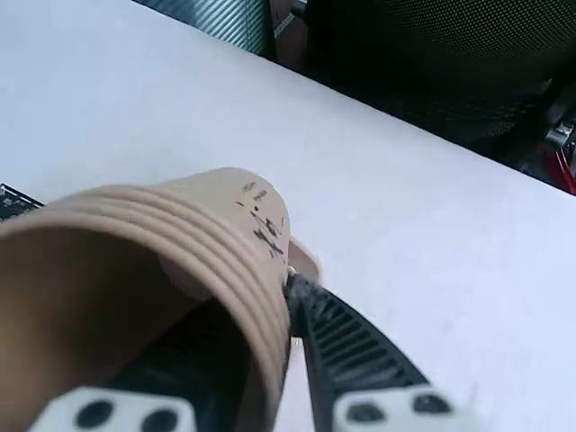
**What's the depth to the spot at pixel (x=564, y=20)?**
about 415 millimeters

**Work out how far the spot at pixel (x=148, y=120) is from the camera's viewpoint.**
about 447 millimeters

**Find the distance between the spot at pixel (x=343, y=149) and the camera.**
about 430 millimeters

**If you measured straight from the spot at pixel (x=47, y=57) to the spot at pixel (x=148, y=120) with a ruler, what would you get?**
about 164 millimeters

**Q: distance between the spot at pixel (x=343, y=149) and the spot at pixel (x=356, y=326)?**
about 341 millimeters

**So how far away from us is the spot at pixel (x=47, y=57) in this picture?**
about 488 millimeters

